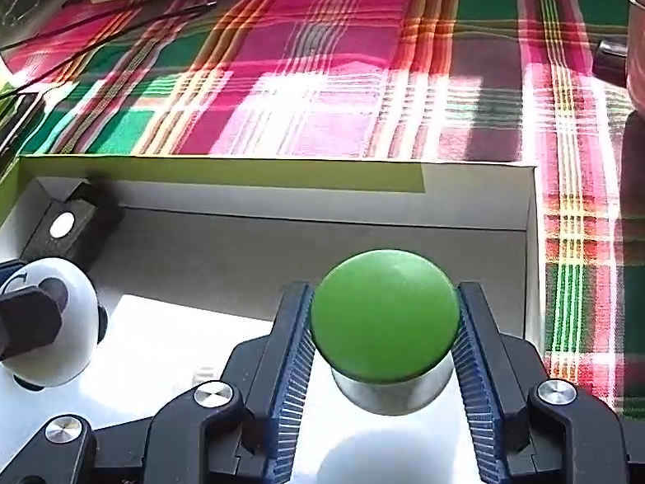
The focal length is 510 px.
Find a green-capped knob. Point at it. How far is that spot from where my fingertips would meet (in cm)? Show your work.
Where the fingertips would meet: pixel (381, 309), depth ≈ 12.9 cm
Green-capped knob: pixel (383, 314), depth ≈ 10.8 cm
Forward = object depth - fingertip depth = 10.8 - 12.9 = -2.1 cm
Right of the fingertips ≈ 0.0 cm
Down from the fingertips ≈ -0.5 cm
Straight-line distance = √(forward² + right² + down²) = √((-2.1)² + 0.0² + (-0.5)²) = 2.2 cm
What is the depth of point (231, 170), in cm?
18.3
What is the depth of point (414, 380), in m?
0.102
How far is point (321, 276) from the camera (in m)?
0.180
